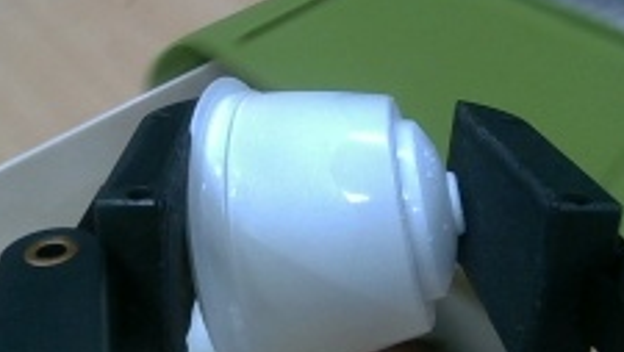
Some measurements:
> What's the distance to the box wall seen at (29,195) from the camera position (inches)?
Looks like 7.2 inches.
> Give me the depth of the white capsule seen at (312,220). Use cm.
Close to 8.4 centimetres.
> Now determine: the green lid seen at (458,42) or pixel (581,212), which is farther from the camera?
The green lid seen at (458,42) is more distant.
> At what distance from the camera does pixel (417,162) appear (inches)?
Maybe 3.6 inches.
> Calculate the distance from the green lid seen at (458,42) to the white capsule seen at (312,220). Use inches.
I get 6.2 inches.
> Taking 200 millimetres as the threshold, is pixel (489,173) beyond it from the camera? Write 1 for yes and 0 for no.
0
